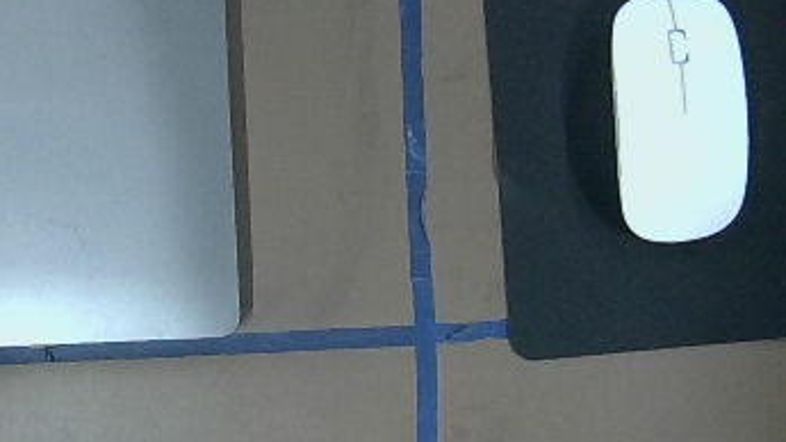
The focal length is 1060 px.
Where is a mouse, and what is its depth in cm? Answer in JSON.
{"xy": [682, 115], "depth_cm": 46.6}
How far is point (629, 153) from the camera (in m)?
0.47
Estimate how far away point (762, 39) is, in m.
0.48
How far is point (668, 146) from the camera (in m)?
0.47
